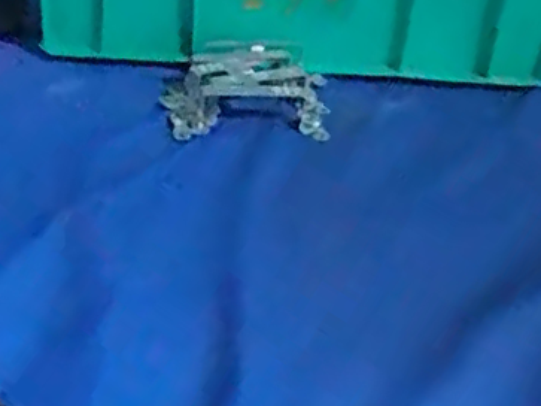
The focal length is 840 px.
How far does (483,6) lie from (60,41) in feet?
1.048

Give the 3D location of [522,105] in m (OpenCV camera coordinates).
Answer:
(0.195, -0.076, 0.661)

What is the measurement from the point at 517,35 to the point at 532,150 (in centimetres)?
9.0

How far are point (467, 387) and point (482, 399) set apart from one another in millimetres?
18

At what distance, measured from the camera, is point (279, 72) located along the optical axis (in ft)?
1.945

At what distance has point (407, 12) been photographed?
25.46 inches

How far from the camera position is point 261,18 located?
24.33 inches

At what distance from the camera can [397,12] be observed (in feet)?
2.123

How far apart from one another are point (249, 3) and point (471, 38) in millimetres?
174

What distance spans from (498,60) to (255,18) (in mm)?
192

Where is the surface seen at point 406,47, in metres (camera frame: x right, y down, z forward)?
(0.106, -0.123, 0.663)

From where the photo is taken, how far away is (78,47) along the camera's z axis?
62.6cm

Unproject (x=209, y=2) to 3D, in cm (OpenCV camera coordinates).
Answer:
(-4.5, -14.8, 61.5)

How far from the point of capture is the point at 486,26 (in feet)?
2.099

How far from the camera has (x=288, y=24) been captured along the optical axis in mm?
615

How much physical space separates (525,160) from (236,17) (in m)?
0.238

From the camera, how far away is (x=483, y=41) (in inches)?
25.49

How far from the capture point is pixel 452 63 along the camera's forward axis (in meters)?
0.665
